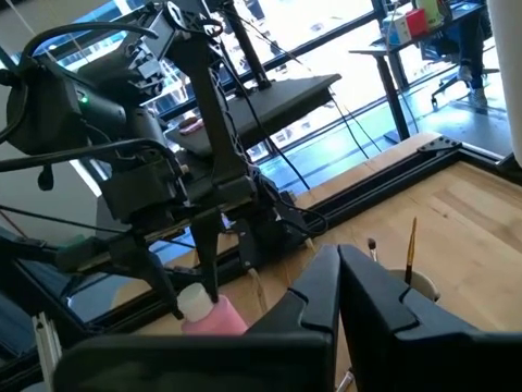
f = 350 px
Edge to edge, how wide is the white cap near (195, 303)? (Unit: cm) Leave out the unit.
2.7

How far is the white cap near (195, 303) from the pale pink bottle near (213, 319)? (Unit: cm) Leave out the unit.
2.3

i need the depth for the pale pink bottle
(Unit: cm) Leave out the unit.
31.5

